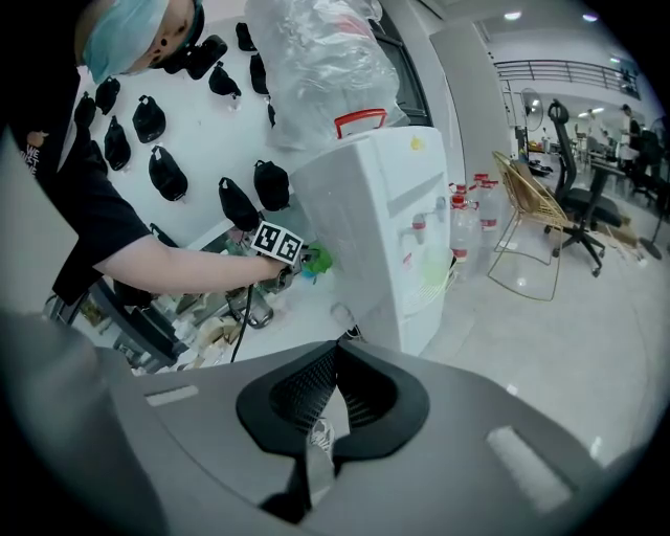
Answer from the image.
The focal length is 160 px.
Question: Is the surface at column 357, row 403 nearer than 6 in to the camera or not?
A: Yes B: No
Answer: A: Yes

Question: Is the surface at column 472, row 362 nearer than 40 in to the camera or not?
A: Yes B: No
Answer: A: Yes

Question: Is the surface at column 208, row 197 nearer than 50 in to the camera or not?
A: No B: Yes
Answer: B: Yes

